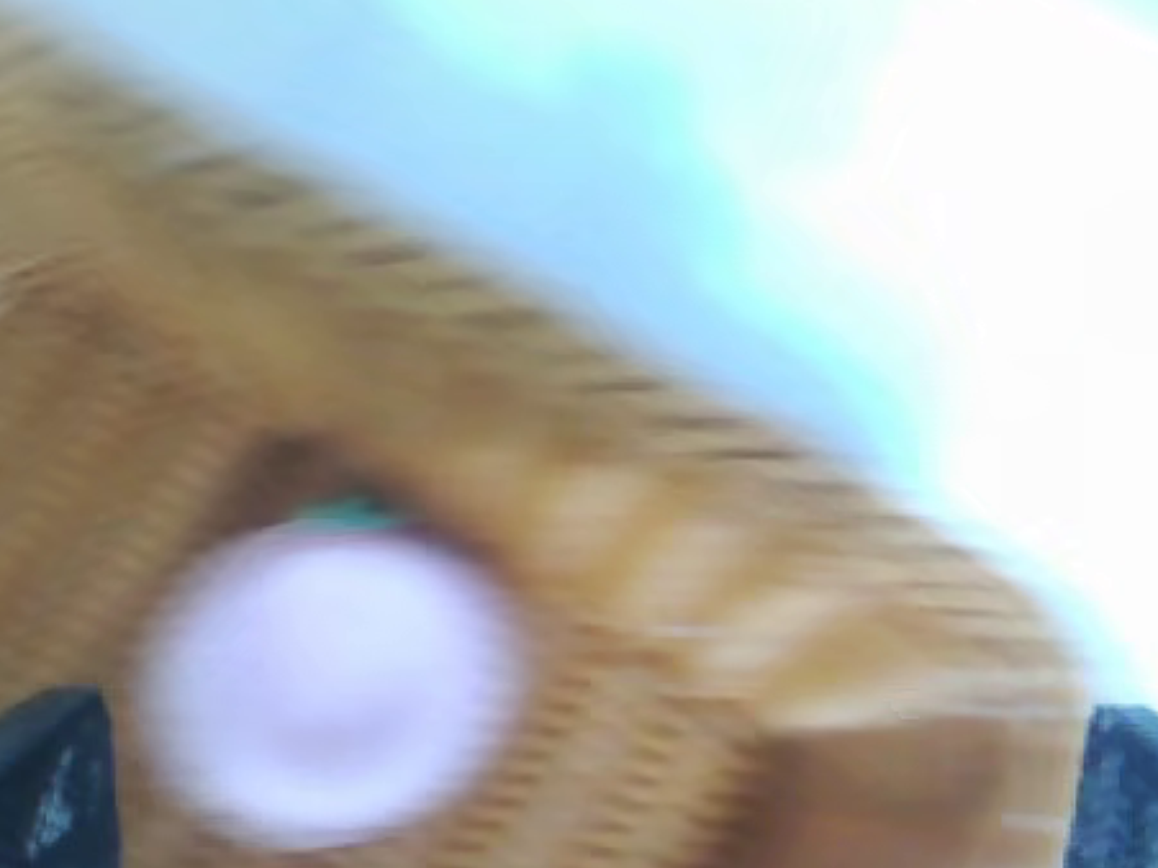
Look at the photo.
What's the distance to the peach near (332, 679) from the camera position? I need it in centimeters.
26.0 centimeters
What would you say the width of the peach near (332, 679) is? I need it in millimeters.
68 millimeters
